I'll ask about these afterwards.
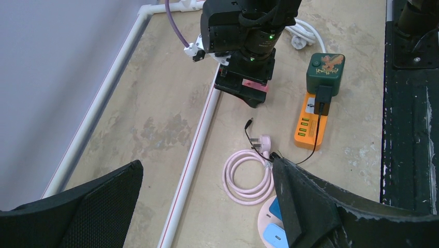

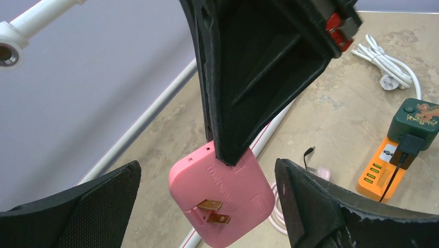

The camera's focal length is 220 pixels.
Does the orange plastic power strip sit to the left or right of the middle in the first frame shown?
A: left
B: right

B

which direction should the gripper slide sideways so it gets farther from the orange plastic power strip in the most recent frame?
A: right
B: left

B

